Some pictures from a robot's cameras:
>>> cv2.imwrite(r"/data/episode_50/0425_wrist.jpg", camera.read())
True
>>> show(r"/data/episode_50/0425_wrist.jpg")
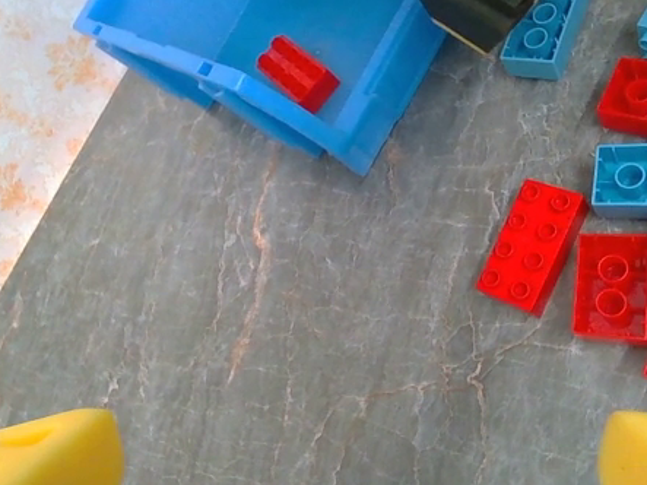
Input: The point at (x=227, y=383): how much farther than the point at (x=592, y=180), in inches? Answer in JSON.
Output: {"value_in": 3.7}
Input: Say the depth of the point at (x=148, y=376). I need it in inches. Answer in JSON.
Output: {"value_in": 17.0}
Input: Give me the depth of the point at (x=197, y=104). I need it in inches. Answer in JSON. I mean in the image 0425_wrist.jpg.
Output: {"value_in": 19.5}
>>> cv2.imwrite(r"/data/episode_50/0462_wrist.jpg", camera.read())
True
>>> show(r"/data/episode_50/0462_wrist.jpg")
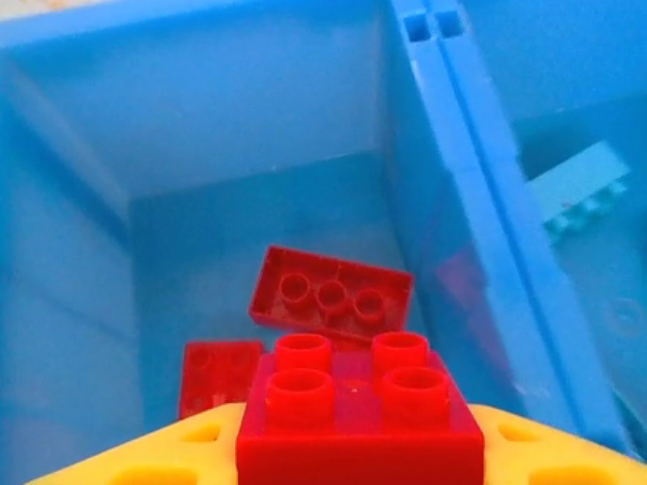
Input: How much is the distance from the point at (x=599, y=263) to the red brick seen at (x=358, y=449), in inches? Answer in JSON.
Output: {"value_in": 9.2}
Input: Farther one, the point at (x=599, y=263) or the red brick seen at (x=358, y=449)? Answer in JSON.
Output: {"value": "point at (x=599, y=263)"}
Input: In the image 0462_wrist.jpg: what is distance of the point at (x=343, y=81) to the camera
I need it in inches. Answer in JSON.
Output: {"value_in": 9.3}
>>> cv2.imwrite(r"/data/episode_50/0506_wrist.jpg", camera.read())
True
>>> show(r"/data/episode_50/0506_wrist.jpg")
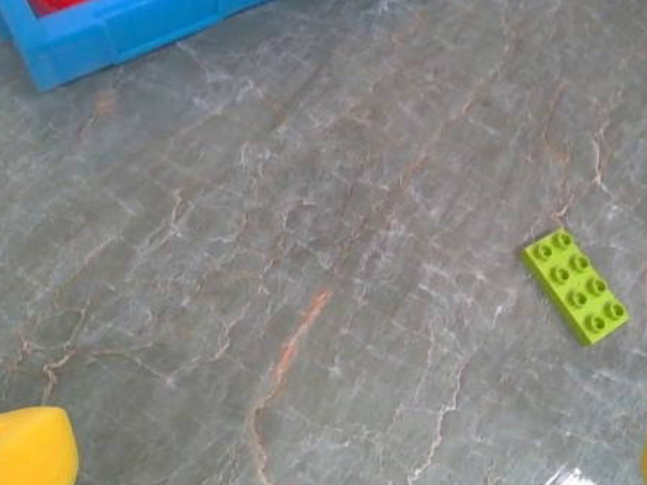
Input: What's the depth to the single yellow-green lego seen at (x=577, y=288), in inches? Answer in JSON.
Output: {"value_in": 12.6}
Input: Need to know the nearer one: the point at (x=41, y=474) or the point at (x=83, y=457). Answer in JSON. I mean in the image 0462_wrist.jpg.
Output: {"value": "point at (x=41, y=474)"}
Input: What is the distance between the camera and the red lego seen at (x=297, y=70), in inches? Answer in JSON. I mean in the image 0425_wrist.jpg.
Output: {"value_in": 16.2}
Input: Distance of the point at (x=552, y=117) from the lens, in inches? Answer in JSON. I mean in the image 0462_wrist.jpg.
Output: {"value_in": 11.4}
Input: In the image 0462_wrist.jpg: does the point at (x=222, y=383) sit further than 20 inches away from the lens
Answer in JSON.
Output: {"value": false}
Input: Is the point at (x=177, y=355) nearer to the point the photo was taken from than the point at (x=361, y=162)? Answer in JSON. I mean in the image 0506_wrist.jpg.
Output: {"value": true}
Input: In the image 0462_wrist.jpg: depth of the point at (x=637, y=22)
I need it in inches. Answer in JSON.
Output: {"value_in": 9.3}
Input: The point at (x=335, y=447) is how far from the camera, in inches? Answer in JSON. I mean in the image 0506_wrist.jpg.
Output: {"value_in": 10.8}
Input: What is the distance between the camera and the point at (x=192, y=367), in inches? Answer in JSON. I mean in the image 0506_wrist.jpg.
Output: {"value_in": 11.0}
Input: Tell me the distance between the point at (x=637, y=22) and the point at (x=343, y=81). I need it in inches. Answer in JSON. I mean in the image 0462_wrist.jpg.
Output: {"value_in": 5.1}
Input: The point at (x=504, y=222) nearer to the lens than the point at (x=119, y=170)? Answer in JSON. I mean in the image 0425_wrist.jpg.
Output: {"value": true}
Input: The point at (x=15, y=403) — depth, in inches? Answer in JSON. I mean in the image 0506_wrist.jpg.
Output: {"value_in": 10.3}
